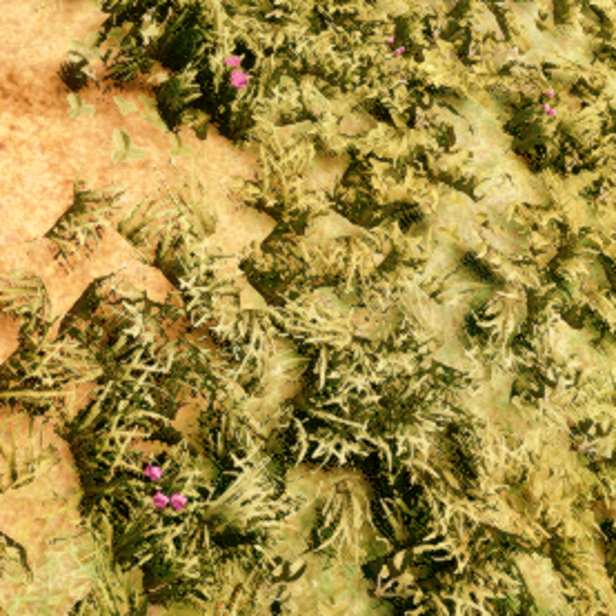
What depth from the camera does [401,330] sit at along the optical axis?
2627mm

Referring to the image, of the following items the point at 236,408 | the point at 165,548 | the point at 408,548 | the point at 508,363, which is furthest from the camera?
the point at 508,363

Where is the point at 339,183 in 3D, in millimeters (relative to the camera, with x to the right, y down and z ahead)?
(129, -505, 2796)

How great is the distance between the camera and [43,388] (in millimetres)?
2226

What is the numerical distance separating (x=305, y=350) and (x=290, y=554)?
0.64 meters

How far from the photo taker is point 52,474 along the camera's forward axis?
7.17 ft

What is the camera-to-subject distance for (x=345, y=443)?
7.87 ft

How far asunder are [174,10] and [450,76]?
52.1 inches

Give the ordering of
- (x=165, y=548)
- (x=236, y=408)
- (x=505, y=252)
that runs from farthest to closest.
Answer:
(x=505, y=252) → (x=236, y=408) → (x=165, y=548)

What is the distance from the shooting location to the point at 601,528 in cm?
264

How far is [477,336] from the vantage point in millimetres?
2693

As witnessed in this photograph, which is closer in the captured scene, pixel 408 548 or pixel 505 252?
pixel 408 548

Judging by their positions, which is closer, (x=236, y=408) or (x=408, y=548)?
(x=408, y=548)

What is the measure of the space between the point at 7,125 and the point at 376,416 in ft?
5.24

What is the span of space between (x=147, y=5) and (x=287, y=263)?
3.93ft

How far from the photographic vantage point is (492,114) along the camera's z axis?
317cm

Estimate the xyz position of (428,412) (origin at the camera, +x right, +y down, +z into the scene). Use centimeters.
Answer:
(42, 34, 249)

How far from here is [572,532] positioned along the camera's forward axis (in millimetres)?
2582

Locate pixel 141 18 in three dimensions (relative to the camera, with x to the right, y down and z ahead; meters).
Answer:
(-0.64, -1.13, 2.67)

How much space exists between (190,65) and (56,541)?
1.60 meters

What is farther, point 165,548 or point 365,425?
point 365,425

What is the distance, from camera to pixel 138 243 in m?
2.50

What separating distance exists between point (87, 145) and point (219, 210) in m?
0.52
